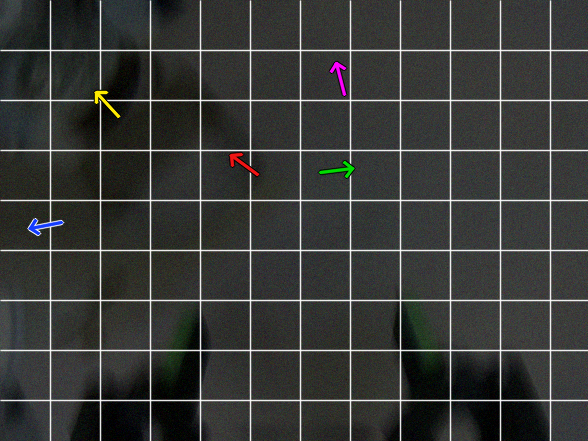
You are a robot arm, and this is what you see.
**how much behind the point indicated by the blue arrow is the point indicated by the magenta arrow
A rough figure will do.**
0.15 m

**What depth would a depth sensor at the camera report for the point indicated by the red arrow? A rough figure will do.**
0.25 m

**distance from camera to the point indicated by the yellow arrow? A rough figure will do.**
0.19 m

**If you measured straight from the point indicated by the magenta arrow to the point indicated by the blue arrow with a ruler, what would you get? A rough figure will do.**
0.24 m

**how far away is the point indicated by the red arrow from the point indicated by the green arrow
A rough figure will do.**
0.09 m

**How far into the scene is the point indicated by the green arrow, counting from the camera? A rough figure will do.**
0.24 m

